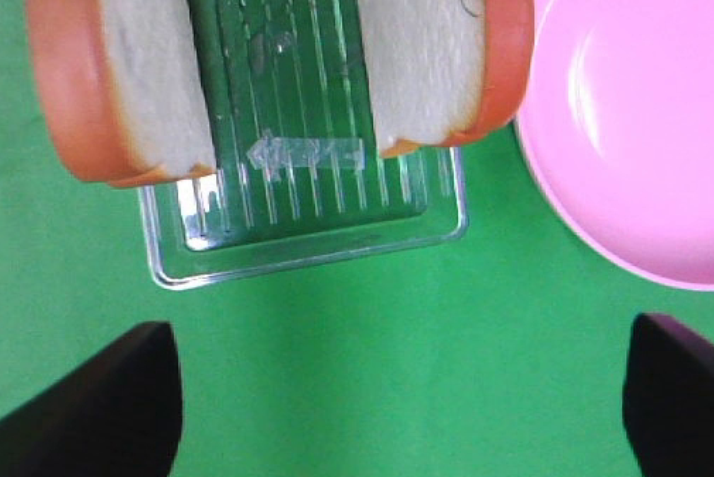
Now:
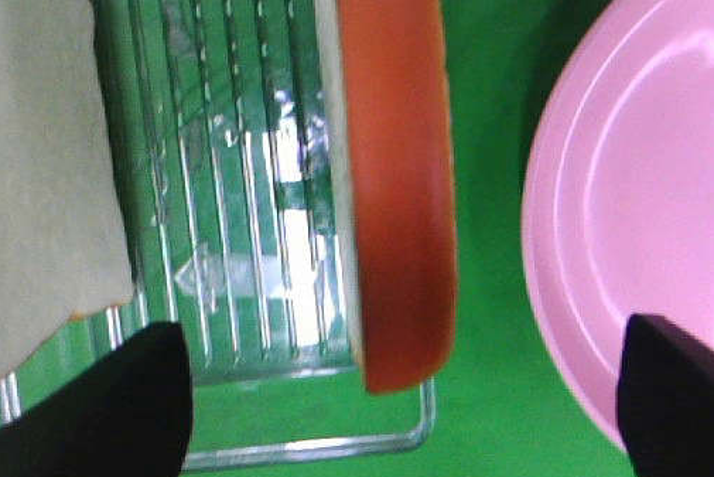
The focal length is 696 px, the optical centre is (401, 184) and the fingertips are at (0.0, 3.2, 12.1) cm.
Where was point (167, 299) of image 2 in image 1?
[239, 173]
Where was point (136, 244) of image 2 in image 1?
[214, 130]
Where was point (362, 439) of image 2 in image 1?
[409, 241]
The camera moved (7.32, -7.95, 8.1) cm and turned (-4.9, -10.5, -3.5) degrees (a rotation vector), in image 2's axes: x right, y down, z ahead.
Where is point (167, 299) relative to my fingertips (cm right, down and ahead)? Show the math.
In image 1: (239, 173)
Lens distortion: small
Corrected for the turn = (239, 173) rotated by (4.9, 10.5, 3.5) degrees = (372, 108)
Shift in x = 372 - 167 = 205 px
Pixels from centre = 372 - 401 = -29 px
Depth = (focal length × move right - pixels from centre × move ahead) / shift = (696 × 7.32 - (-29) × 8.1) / 205 = (5094.72 - (-234.9)) / 205 = 5329.62 / 205 = 26.0 cm
Right of the camera = (x - centre x) × depth / focal length = (167 - 401) × 26.0 / 696 = -8.7 cm
Down from the camera = (y - centre y) × depth / focal length = (299 - 184) × 26.0 / 696 = 4.3 cm
From the fingertips = (right, down, depth) - fingertips = (-8.7, 4.3, 26.0) - (0.0, 3.2, 12.1) = (-8.7, 1.1, 13.9) cm
Is that point where the fingertips would close? no
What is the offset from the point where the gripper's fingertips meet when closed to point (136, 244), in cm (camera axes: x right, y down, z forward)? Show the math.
In image 1: (214, 130)
Lens distortion: small
Corrected for the turn = (214, 130) rotated by (4.9, 10.5, 3.5) degrees = (350, 65)
Shift in x = 350 - 136 = 214 px
Pixels from centre = 350 - 401 = -51 px
Depth = (focal length × move right - pixels from centre × move ahead) / shift = (696 × 7.32 - (-51) × 8.1) / 214 = (5094.72 - (-413.1)) / 214 = 5507.82 / 214 = 25.7 cm
Right of the camera = (x - centre x) × depth / focal length = (136 - 401) × 25.7 / 696 = -9.8 cm
Down from the camera = (y - centre y) × depth / focal length = (244 - 184) × 25.7 / 696 = 2.2 cm
From the fingertips = (right, down, depth) - fingertips = (-9.8, 2.2, 25.7) - (0.0, 3.2, 12.1) = (-9.8, -1.0, 13.6) cm
Is that point where the fingertips would close? no
